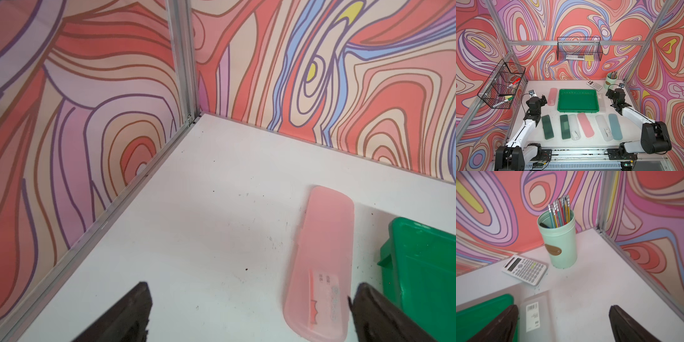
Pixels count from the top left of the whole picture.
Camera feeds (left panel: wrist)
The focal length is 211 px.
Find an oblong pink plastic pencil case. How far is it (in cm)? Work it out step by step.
Pixel: (324, 261)
Opposite edges: (290, 264), (352, 267)
Size in the image = √((352 - 290)² + (267 - 264)²) = 62 px
True size ≈ 8.4 cm
Distance = focal length × true size / size in the image = 211 × 8.4 / 62 = 28.6 cm
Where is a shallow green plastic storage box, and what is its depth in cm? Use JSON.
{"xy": [393, 238], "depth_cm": 27.3}
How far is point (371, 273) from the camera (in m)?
0.302
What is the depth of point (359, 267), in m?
0.307
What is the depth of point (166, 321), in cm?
24.2
